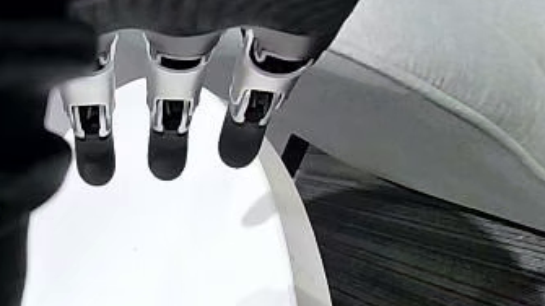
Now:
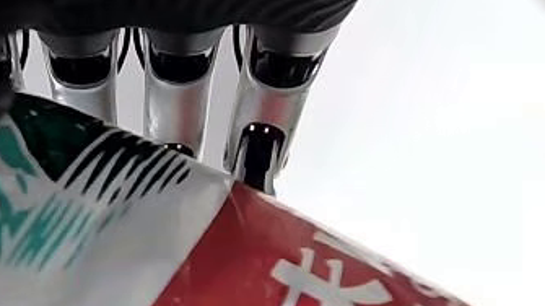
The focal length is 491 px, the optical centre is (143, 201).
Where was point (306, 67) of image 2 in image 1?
on the gripper
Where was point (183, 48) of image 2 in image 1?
on the gripper
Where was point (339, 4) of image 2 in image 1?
on the gripper
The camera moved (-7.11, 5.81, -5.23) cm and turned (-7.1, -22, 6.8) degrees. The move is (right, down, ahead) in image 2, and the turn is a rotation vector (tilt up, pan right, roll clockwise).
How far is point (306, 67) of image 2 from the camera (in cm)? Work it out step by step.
Same point in image 1: it moves with the camera, so can't triangulate
Depth ≈ 11.7 cm
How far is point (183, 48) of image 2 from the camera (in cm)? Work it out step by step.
Same point in image 1: it moves with the camera, so can't triangulate
Depth ≈ 10.5 cm
